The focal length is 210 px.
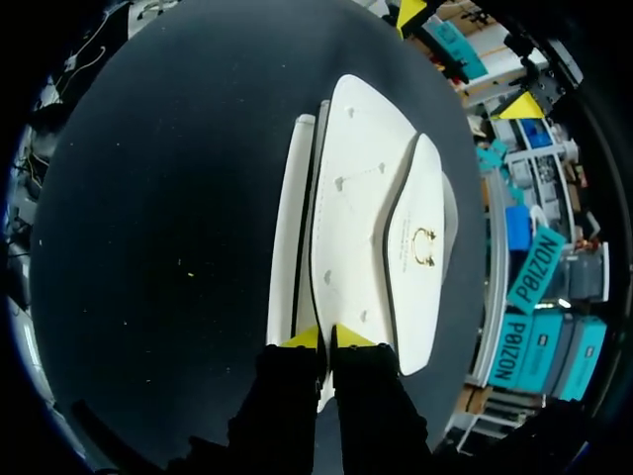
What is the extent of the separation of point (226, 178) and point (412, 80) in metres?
0.376

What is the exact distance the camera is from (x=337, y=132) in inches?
4.11

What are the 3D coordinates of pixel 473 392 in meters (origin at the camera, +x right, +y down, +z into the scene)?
(0.650, 0.653, 0.592)

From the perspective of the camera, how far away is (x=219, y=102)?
0.112m

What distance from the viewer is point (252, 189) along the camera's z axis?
128mm

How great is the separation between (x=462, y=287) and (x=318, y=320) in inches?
12.01

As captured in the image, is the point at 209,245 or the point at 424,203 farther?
the point at 424,203

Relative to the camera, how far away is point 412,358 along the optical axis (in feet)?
0.471

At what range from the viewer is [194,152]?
10.6 centimetres

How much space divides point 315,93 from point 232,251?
6.18 inches

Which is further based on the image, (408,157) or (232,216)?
(408,157)

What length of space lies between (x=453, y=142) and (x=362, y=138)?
1.127 feet

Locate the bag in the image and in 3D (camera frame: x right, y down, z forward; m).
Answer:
(356, 198), at (0.016, -0.026, 0.113)

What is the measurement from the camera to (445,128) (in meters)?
0.314

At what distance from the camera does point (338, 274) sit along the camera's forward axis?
0.350 ft

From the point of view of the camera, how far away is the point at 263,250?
0.130m

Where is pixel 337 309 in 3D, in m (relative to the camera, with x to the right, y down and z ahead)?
(0.005, 0.033, 0.106)

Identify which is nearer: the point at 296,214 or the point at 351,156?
the point at 351,156
